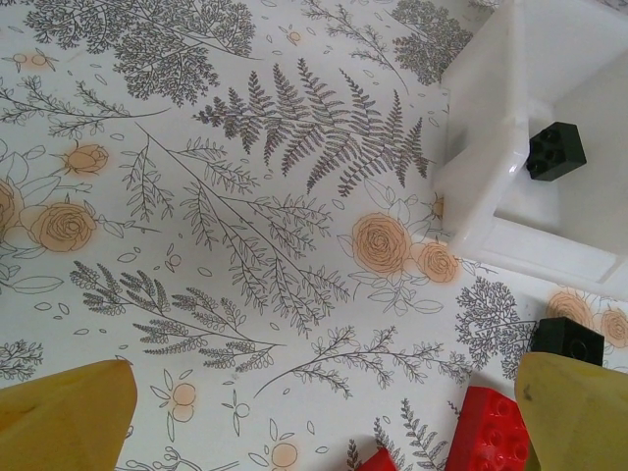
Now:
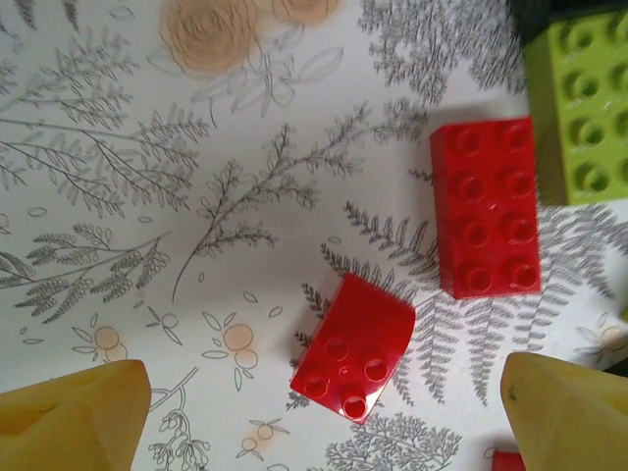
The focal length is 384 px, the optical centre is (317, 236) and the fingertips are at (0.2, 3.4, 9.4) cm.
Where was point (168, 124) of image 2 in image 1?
[327, 279]
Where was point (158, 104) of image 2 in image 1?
[328, 264]
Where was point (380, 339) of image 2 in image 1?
out of view
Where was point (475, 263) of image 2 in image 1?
out of view
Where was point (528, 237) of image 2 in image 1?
out of view
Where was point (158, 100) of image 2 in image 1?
[329, 261]
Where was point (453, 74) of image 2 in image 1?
[493, 358]
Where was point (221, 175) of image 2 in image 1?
[340, 330]
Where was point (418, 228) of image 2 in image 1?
[439, 443]
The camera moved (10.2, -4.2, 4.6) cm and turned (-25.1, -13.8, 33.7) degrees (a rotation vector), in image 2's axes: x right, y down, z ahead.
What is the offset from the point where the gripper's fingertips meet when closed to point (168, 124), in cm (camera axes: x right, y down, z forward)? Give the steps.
Match in image 1: (327, 279)
Lens distortion: small
Corrected for the turn = (327, 279) rotated by (25.1, 13.8, -33.7) degrees = (394, 70)
Shift in x = 394 - 168 = 226 px
Pixels from centre = 394 - 317 = 77 px
Depth = (focal length * move right - pixels from centre * move ahead) / shift = (384 * 10.2 - 77 * 4.6) / 226 = (3916.8 - 354.2) / 226 = 3562.6 / 226 = 15.8 cm
Right of the camera = (x - centre x) * depth / focal length = (168 - 317) * 15.8 / 384 = -6.1 cm
Down from the camera = (y - centre y) * depth / focal length = (124 - 236) * 15.8 / 384 = -4.6 cm
Offset = (right, down, depth) - fingertips = (-6.1, -4.6, 15.8) - (0.2, 3.4, 9.4) = (-6.3, -8.0, 6.4) cm
Between the fingers? no
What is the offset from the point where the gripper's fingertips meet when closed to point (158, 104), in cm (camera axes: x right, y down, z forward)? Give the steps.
Match in image 1: (328, 264)
Lens distortion: small
Corrected for the turn = (328, 264) rotated by (25.1, 13.8, -33.7) degrees = (386, 55)
Shift in x = 386 - 158 = 228 px
Pixels from centre = 386 - 317 = 69 px
Depth = (focal length * move right - pixels from centre * move ahead) / shift = (384 * 10.2 - 69 * 4.6) / 228 = (3916.8 - 317.4) / 228 = 3599.4 / 228 = 15.8 cm
Right of the camera = (x - centre x) * depth / focal length = (158 - 317) * 15.8 / 384 = -6.5 cm
Down from the camera = (y - centre y) * depth / focal length = (104 - 236) * 15.8 / 384 = -5.4 cm
Offset = (right, down, depth) - fingertips = (-6.5, -5.4, 15.8) - (0.2, 3.4, 9.4) = (-6.7, -8.8, 6.4) cm
Between the fingers? no
